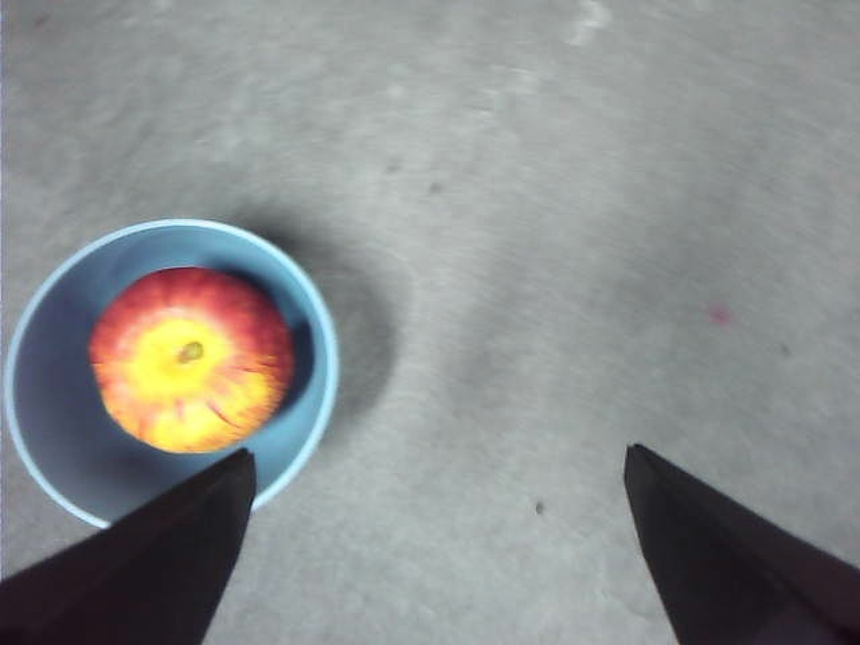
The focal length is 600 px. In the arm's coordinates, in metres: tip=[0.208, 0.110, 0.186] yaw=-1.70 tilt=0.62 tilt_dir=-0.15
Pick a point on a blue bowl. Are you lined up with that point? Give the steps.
Blue bowl: at (307, 405)
Where the gripper would land if it went straight down: (433, 469)
Offset right in the image ≈ -0.056 m
Offset up in the image ≈ 0.026 m
Image right, in the arm's axes = (cos(yaw), sin(yaw)) = (cos(-1.70), sin(-1.70)) = (-0.129, -0.992)
Image up, in the arm's axes = (-sin(yaw), cos(yaw)) = (0.992, -0.129)
Move = offset right × image right + offset up × image up = -0.056 × (-0.129, -0.992) + 0.026 × (0.992, -0.129) = (0.033, 0.052) m
Target = tip + move = (0.208, 0.110) + (0.033, 0.052) = (0.241, 0.162) m
Length of the move = √(0.033² + 0.052²) = 0.062 m
Lined up (within 0.02 m)? 0.062 ≥ 0.02, so no
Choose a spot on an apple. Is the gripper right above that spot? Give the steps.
Apple: at (192, 358)
Where the gripper would land if it went straight down: (433, 469)
Offset right in the image ≈ -0.091 m
Offset up in the image ≈ 0.038 m
Image right, in the arm's axes = (cos(yaw), sin(yaw)) = (cos(-1.70), sin(-1.70)) = (-0.129, -0.992)
Image up, in the arm's axes = (-sin(yaw), cos(yaw)) = (0.992, -0.129)
Move = offset right × image right + offset up × image up = -0.091 × (-0.129, -0.992) + 0.038 × (0.992, -0.129) = (0.049, 0.085) m
Target = tip + move = (0.208, 0.110) + (0.049, 0.085) = (0.257, 0.195) m
Length of the move = √(0.049² + 0.085²) = 0.098 m
Lined up (within 0.02 m)? 0.098 ≥ 0.02, so no
